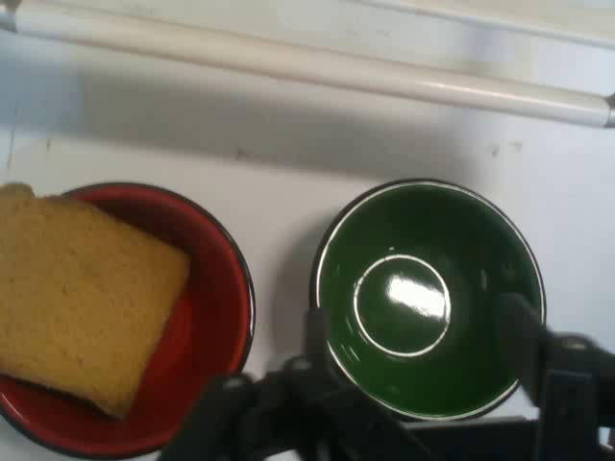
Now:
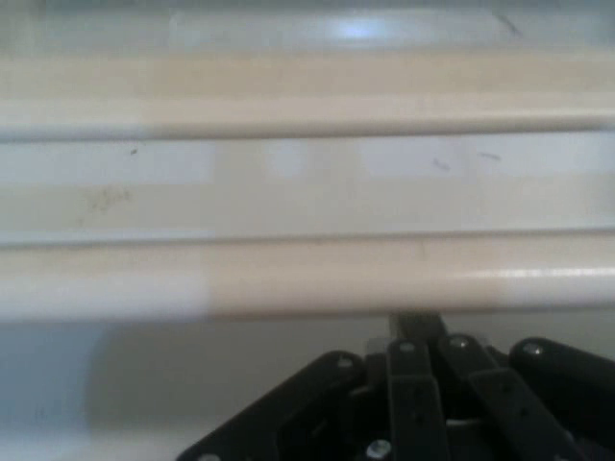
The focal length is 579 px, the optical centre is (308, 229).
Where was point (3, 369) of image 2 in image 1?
[64, 96]
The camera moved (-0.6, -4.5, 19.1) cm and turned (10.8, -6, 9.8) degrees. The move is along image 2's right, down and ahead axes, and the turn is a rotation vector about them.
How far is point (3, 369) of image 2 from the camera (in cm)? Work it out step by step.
Match in image 1: (64, 96)
Lens distortion: small
With the camera's turn undone = (64, 96) rotated by (-10.8, 6, -9.8) degrees = (127, 246)
Parallax in x = 127 - 3 = 124 px
Pixels from centre = 127 - 308 = -181 px
Depth = (focal length × move right - pixels from centre × move ahead) / parallax = (579 × (-0.6) - (-181) × 19.1) / 124 = (-347.4 - (-3457.1)) / 124 = 3109.7 / 124 = 25.1 cm
